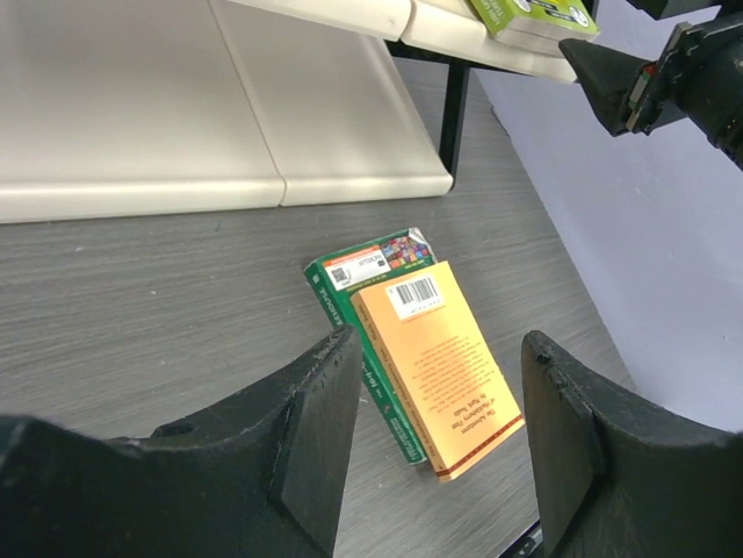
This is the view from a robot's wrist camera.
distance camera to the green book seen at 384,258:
483 mm
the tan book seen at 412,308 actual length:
173 mm
